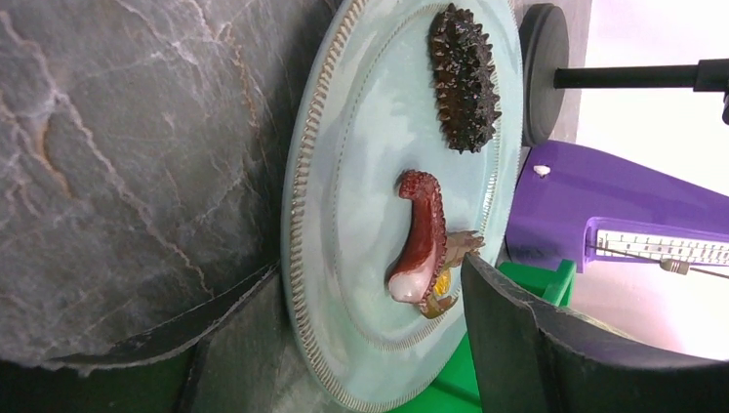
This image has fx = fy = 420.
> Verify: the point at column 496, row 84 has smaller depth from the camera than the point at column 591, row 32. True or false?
true
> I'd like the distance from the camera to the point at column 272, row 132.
137 millimetres
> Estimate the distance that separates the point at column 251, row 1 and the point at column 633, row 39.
550 millimetres
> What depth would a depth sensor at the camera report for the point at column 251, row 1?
121 millimetres
